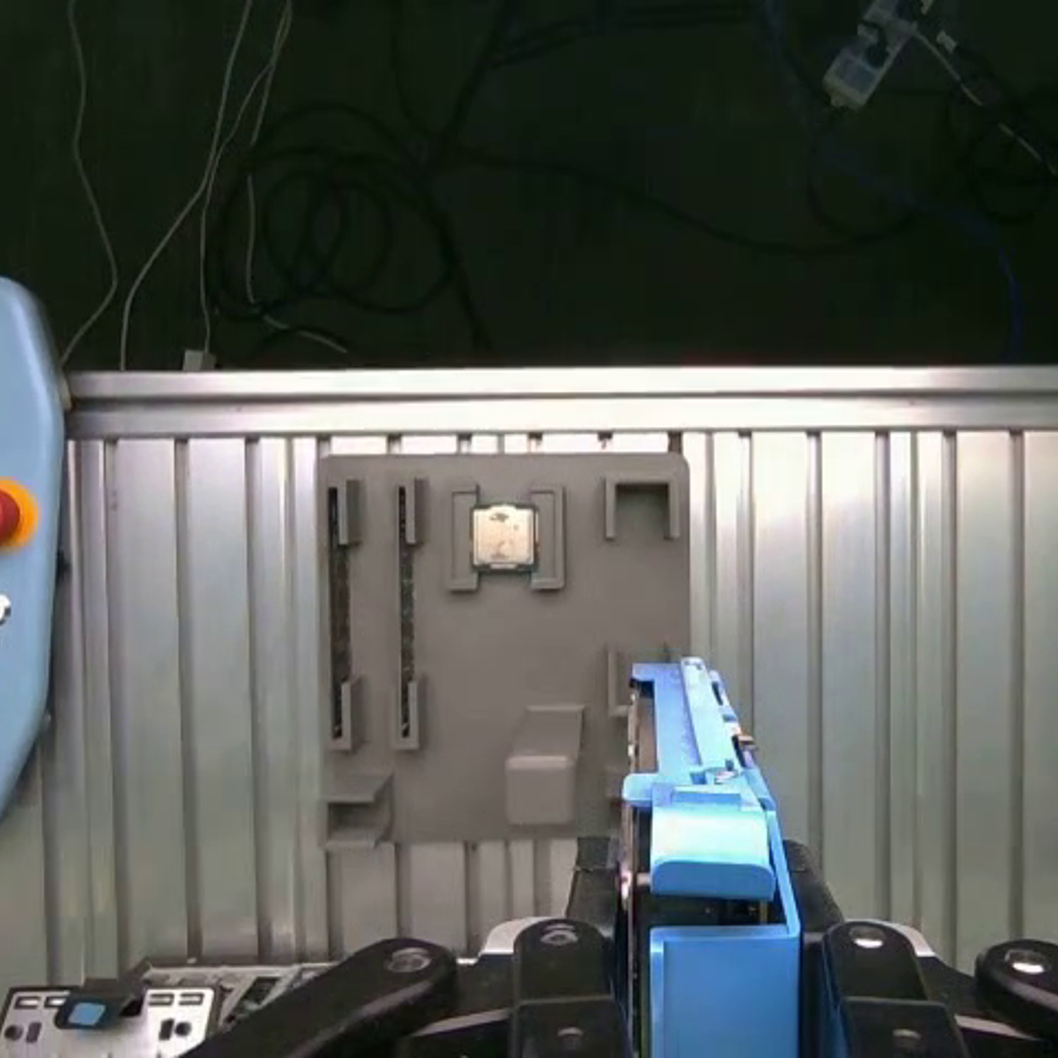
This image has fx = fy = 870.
How wide is the grey parts tray seen at [501, 585], so I know how far to open the claw?
1: 31 cm 2: 51 cm 3: 19 cm
3
what is distance of the grey parts tray seen at [501, 585] to the camera
1: 48 cm 2: 33 cm
1
